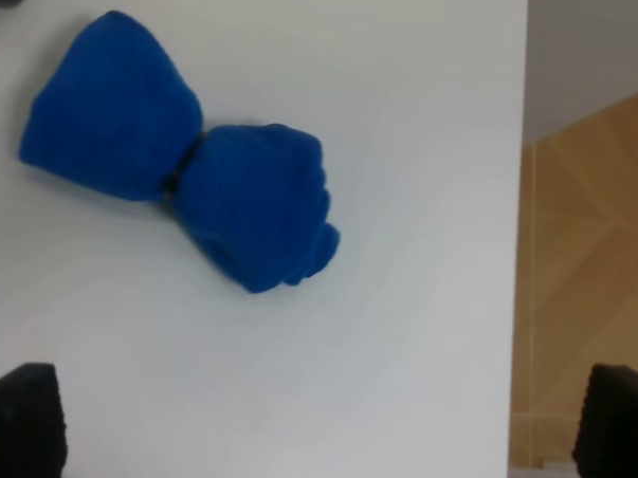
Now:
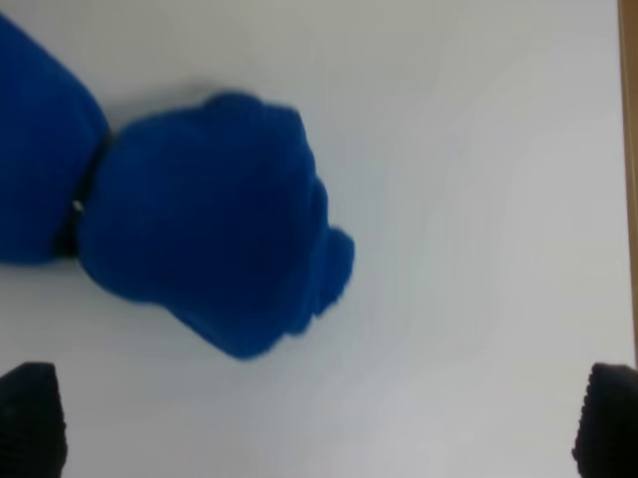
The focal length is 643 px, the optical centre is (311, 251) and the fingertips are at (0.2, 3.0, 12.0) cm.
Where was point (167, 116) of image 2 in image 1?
[243, 128]
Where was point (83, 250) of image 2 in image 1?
[180, 193]
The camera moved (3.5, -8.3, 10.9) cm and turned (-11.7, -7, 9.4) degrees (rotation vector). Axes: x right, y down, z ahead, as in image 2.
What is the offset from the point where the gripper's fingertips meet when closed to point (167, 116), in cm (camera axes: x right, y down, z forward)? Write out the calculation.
In image 1: (243, 128)
Lens distortion: small
Corrected for the turn = (243, 128) rotated by (11.7, 7, -9.4) degrees = (289, -6)
Disparity in x = 289 - 167 = 122 px
Pixels from centre = 289 - 311 = -22 px
Depth = (focal length * move right - pixels from centre * move ahead) / disparity = (643 * 3.5 - (-22) * 10.9) / 122 = (2250.5 - (-239.8)) / 122 = 2490.3 / 122 = 20.4 cm
Right of the camera = (x - centre x) * depth / focal length = (167 - 311) * 20.4 / 643 = -4.6 cm
Down from the camera = (y - centre y) * depth / focal length = (116 - 251) * 20.4 / 643 = -4.3 cm
Offset = (right, down, depth) - fingertips = (-4.6, -4.3, 20.4) - (0.2, 3.0, 12.0) = (-4.8, -7.3, 8.4) cm
If I closed now, would that point be between the fingertips? no
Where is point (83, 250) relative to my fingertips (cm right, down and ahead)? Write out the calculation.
In image 1: (180, 193)
Lens distortion: small
Corrected for the turn = (180, 193) rotated by (11.7, 7, -9.4) degrees = (238, 76)
Disparity in y = 76 - 250 = -174 px
Pixels from centre = 76 - 251 = -175 px
Depth = (focal length * move down - pixels from centre * move ahead) / disparity = (643 * (-8.3) - (-175) * 10.9) / (-174) = (-5336.9 - (-1907.5)) / (-174) = -3429.4 / (-174) = 19.7 cm
Right of the camera = (x - centre x) * depth / focal length = (83 - 311) * 19.7 / 643 = -7.0 cm
Down from the camera = (y - centre y) * depth / focal length = (250 - 251) * 19.7 / 643 = 0.0 cm
Offset = (right, down, depth) - fingertips = (-7.0, 0.0, 19.7) - (0.2, 3.0, 12.0) = (-7.2, -3.0, 7.7) cm
If I closed now, would that point be between the fingertips? no
